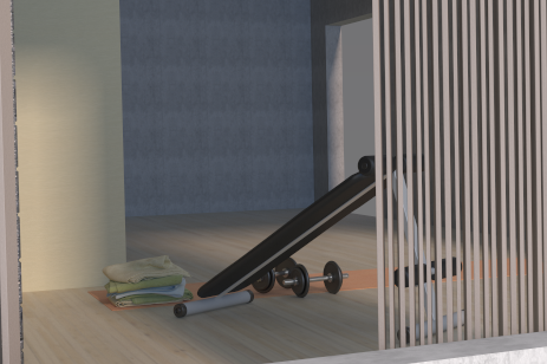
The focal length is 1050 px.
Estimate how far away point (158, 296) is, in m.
5.36
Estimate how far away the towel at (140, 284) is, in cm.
535.9
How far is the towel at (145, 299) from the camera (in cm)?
540.2
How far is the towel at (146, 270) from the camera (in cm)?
538.2
